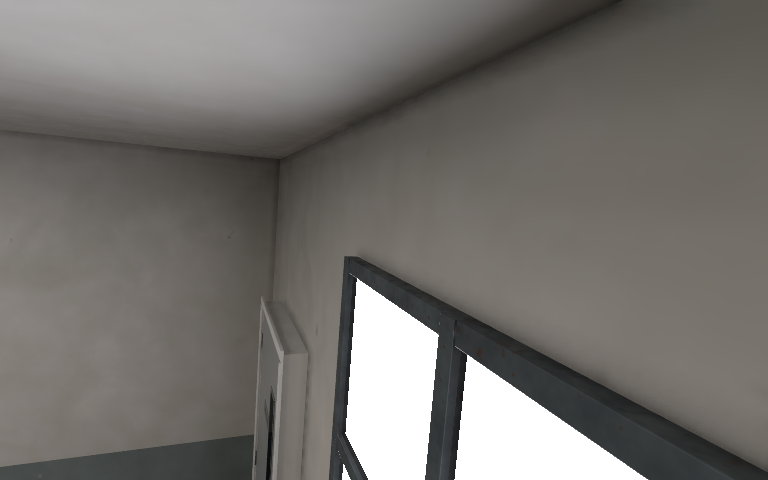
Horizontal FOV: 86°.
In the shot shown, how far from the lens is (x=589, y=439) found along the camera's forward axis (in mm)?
384

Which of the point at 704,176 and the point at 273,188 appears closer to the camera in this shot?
the point at 704,176

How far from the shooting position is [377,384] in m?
0.956

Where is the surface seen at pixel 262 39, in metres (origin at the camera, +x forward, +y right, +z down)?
(0.595, -0.174, -0.288)

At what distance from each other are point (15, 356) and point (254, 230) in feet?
5.088

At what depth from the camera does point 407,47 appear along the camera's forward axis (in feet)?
1.908

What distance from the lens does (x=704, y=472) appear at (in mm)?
293

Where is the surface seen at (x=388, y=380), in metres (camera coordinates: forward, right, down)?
(0.896, 0.010, 0.304)

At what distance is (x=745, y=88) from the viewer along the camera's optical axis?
0.309 m

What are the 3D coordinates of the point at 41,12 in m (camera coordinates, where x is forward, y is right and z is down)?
(0.560, -0.462, -0.307)

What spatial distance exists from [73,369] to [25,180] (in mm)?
1169

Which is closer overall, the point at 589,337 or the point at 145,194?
the point at 589,337

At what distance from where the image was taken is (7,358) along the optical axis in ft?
8.029

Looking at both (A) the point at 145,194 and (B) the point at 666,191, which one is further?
(A) the point at 145,194

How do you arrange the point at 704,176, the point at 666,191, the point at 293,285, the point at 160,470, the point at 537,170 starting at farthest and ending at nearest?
the point at 160,470
the point at 293,285
the point at 537,170
the point at 666,191
the point at 704,176

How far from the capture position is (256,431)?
8.293ft

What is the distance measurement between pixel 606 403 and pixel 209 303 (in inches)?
111.08

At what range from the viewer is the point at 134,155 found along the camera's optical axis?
8.378ft

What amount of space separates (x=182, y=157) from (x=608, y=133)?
8.953ft

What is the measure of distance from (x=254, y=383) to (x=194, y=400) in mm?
401

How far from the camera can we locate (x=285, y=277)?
2.432 metres

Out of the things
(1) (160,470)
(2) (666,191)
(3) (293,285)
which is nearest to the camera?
(2) (666,191)

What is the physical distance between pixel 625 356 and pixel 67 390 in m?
3.206
